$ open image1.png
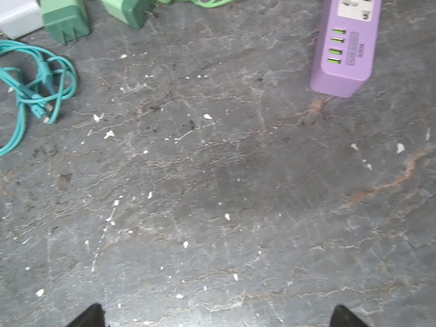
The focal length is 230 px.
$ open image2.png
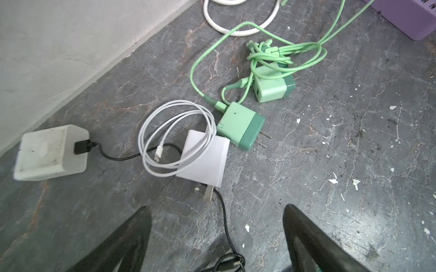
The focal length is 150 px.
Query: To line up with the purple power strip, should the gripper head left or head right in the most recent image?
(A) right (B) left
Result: A
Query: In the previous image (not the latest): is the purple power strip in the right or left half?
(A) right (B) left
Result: A
